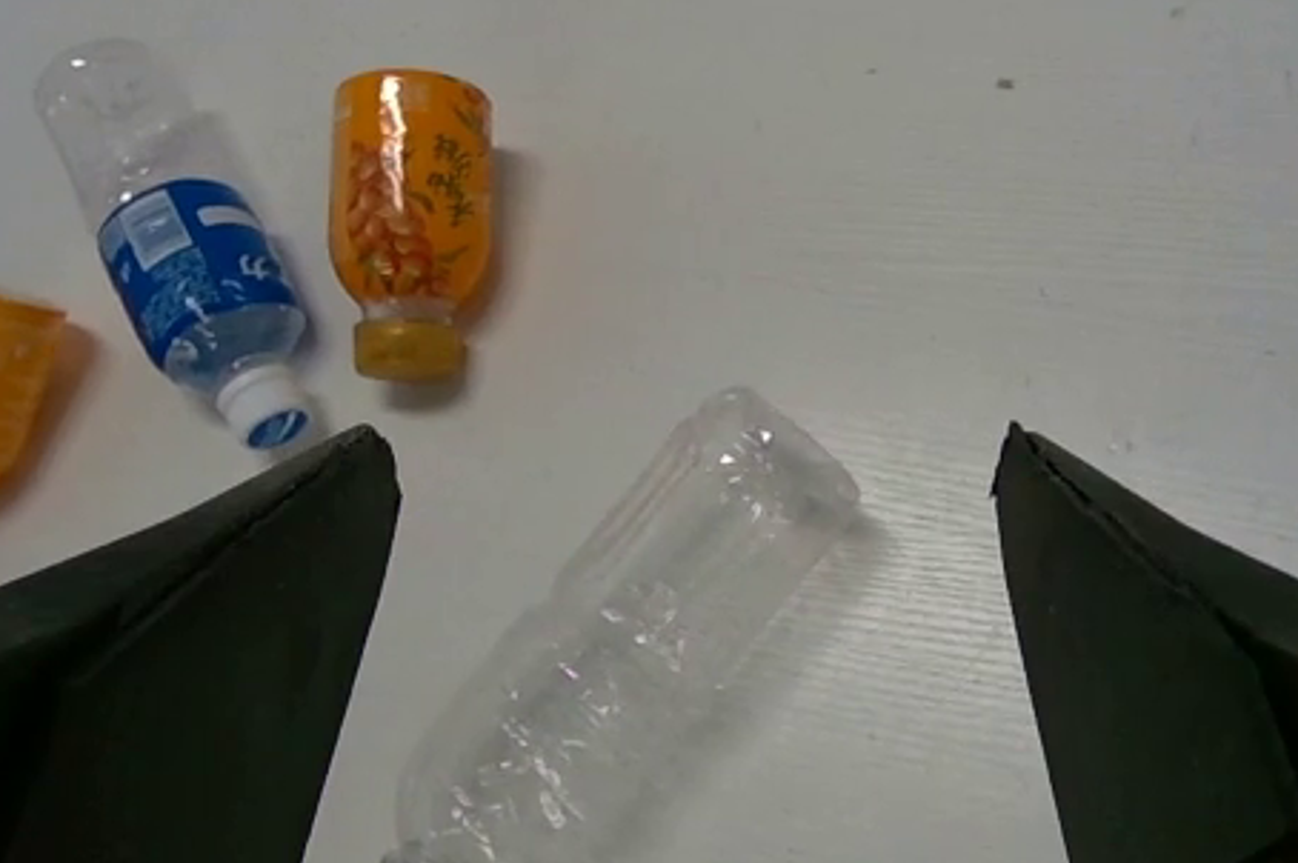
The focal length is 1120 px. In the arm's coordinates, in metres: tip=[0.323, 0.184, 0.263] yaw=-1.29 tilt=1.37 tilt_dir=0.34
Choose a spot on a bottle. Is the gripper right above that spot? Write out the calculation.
Bottle: at (521, 787)
Going straight down, the gripper lands at: (918, 727)
Gap right in the image ≈ -0.138 m
Gap up in the image ≈ -0.016 m
Image right, in the arm's axes = (cos(yaw), sin(yaw)) = (cos(-1.29), sin(-1.29)) = (0.277, -0.961)
Image up, in the arm's axes = (-sin(yaw), cos(yaw)) = (0.961, 0.277)
Move = gap right × image right + gap up × image up = -0.138 × (0.277, -0.961) + (-0.016) × (0.961, 0.277) = (-0.054, 0.128) m
New position = tip + move = (0.323, 0.184) + (-0.054, 0.128) = (0.269, 0.312) m
Distance to move = √((-0.054)² + 0.128²) = 0.139 m
Lined up (within 0.02 m)? 0.139 ≥ 0.02, so no
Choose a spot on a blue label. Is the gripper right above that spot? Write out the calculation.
Blue label: at (184, 247)
Going straight down, the gripper lands at: (918, 727)
Gap right in the image ≈ -0.274 m
Gap up in the image ≈ 0.181 m
Image right, in the arm's axes = (cos(yaw), sin(yaw)) = (cos(-1.29), sin(-1.29)) = (0.277, -0.961)
Image up, in the arm's axes = (-sin(yaw), cos(yaw)) = (0.961, 0.277)
Move = gap right × image right + gap up × image up = -0.274 × (0.277, -0.961) + 0.181 × (0.961, 0.277) = (0.098, 0.313) m
New position = tip + move = (0.323, 0.184) + (0.098, 0.313) = (0.421, 0.497) m
Distance to move = √(0.098² + 0.313²) = 0.328 m
Lined up (within 0.02 m)? 0.328 ≥ 0.02, so no
